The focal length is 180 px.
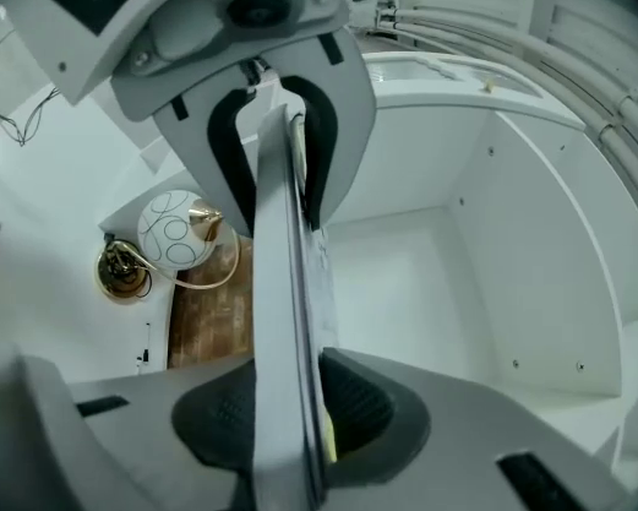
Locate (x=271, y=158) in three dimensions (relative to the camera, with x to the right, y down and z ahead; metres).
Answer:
(-0.032, -0.066, 0.116)

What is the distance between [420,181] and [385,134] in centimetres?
13.2

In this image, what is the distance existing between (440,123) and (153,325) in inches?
28.76

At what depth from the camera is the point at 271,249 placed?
0.326ft

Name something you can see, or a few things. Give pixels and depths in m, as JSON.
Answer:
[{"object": "round patterned ball", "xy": [168, 230], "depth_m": 0.212}, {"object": "book", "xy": [281, 320], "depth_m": 0.089}]

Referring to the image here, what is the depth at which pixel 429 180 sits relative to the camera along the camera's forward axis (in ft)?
0.99

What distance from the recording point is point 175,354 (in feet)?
1.30

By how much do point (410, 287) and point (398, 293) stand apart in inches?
1.07

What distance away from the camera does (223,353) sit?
15.26 inches

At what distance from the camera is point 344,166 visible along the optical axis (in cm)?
8.8

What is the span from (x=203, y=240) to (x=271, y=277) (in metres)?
0.21

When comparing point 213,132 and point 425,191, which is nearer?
point 213,132

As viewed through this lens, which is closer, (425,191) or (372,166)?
(372,166)

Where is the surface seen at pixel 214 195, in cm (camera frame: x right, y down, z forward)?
(-5.5, -3.2, 8.8)

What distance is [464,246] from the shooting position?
1.106 ft

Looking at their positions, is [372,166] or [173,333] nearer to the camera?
[372,166]

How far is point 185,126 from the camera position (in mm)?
62

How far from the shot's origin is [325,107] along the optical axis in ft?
0.23
